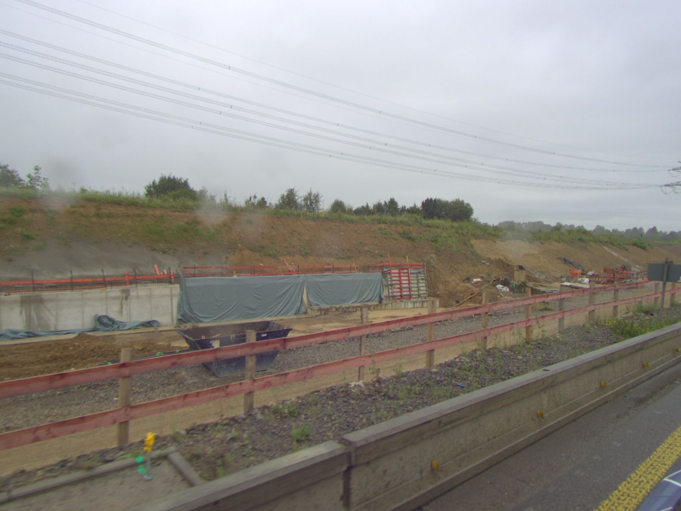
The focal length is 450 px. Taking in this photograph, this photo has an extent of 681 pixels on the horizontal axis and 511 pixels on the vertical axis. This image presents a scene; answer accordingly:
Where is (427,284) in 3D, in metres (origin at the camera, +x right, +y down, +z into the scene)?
(8.60, 2.76, 45.52)

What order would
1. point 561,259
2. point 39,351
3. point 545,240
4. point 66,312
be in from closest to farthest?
point 39,351
point 66,312
point 561,259
point 545,240

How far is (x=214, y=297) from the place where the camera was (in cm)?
3048

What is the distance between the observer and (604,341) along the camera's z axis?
25.9ft

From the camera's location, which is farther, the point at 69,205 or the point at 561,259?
the point at 561,259

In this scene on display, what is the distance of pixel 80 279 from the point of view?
2568 centimetres

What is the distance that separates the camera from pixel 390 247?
49.3 metres

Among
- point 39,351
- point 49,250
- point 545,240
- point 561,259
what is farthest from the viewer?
point 545,240

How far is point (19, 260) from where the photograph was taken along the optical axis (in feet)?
85.6

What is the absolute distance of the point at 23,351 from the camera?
60.1 ft

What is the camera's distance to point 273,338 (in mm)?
16668

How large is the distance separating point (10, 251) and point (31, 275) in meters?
2.51

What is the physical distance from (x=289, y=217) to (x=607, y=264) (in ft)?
199

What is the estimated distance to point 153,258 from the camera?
3130 centimetres

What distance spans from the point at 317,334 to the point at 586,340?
17367 millimetres

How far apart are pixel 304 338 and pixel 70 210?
68.6 ft

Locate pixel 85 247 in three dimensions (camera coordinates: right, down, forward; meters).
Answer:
(-17.05, -0.50, 29.33)

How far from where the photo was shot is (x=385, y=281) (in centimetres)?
4156

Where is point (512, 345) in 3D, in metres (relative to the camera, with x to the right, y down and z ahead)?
(8.16, 4.14, 22.08)

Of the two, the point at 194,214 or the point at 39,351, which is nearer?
the point at 39,351

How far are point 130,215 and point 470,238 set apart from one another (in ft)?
141

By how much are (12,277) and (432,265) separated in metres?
38.1

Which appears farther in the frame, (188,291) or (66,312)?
(188,291)
